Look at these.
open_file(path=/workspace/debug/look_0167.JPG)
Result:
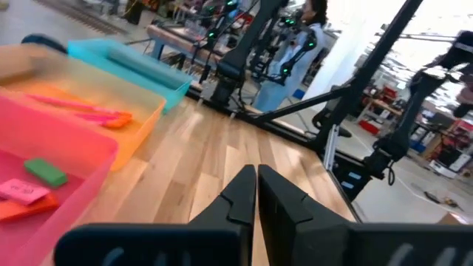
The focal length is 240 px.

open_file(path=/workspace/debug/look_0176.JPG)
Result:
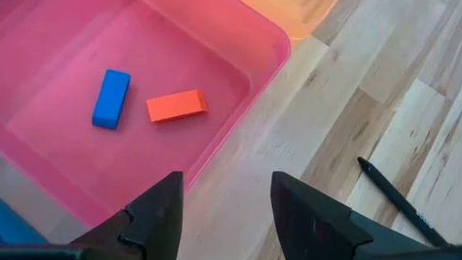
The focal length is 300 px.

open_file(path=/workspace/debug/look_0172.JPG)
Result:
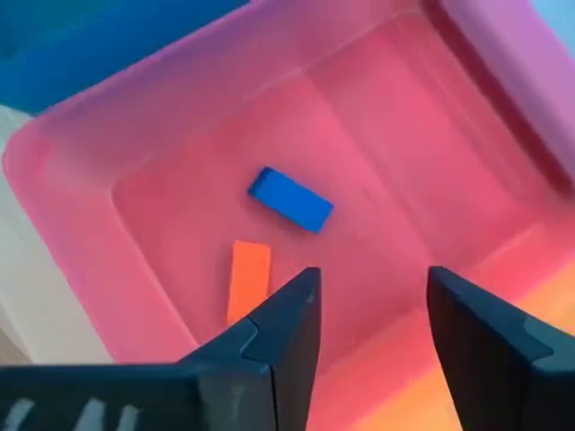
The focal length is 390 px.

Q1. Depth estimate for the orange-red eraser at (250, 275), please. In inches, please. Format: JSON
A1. {"answer_in": 8.8}

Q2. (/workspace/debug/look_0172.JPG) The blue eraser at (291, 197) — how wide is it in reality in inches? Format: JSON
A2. {"answer_in": 0.9}

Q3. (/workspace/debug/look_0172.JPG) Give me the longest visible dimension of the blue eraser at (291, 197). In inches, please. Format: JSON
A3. {"answer_in": 1.9}

